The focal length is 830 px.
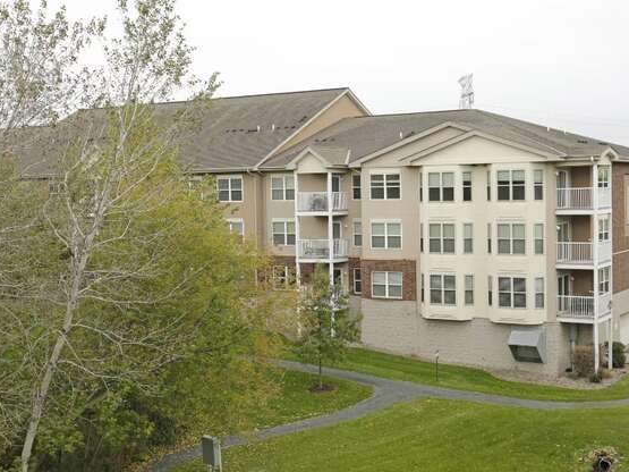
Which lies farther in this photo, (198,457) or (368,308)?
(368,308)

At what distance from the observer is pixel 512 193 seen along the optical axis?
35.5 meters

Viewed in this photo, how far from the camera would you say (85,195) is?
58.2 feet

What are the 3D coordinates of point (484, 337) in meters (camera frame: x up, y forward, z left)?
(-4.50, 36.57, -7.55)

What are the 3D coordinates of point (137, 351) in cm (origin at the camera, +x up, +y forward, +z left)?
(-268, 1933, 412)

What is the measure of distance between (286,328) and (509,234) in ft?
38.0

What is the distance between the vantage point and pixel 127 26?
54.3 ft

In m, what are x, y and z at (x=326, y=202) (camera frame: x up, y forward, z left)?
(1.64, 40.62, -0.61)

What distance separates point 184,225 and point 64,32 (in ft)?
19.4

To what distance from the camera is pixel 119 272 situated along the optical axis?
17.3 m

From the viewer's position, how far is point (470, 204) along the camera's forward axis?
36.5 m

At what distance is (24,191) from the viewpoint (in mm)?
19249

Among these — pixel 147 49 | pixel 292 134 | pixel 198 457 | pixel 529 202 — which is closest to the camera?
pixel 147 49

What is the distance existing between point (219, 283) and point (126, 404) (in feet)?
12.1

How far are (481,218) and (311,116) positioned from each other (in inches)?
557

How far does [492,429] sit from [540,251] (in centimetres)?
1363

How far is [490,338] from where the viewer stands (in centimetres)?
3644

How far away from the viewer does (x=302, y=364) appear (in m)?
35.7

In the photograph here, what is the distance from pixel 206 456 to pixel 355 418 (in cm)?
1044

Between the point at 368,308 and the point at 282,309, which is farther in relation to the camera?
the point at 368,308

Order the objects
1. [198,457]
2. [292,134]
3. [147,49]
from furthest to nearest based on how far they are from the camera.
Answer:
[292,134]
[198,457]
[147,49]

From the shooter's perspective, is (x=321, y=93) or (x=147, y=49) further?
(x=321, y=93)

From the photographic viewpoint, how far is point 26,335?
651 inches
